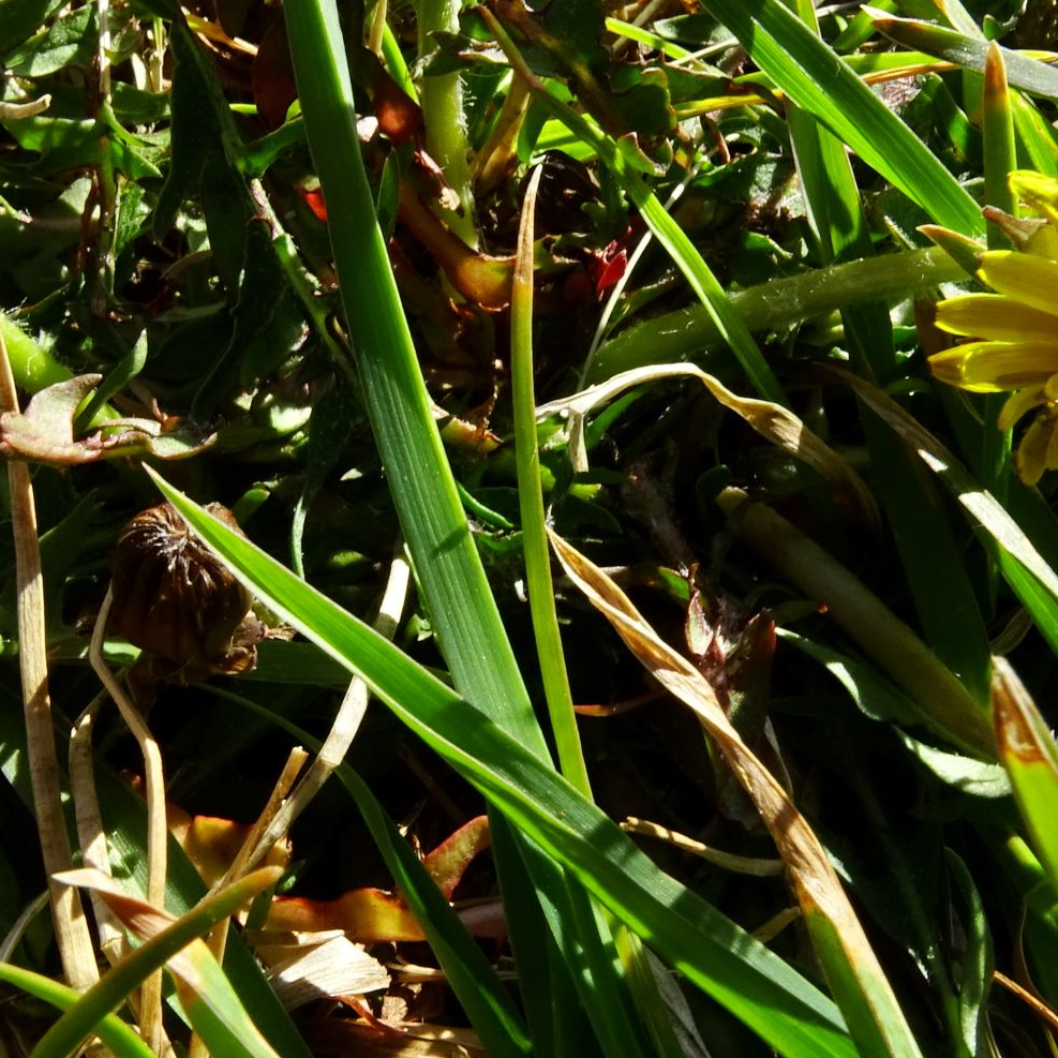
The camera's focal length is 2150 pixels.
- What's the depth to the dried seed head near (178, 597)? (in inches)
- Around 5.5 inches.
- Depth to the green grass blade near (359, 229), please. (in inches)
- Around 5.5 inches.
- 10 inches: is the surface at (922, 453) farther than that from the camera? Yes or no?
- No.
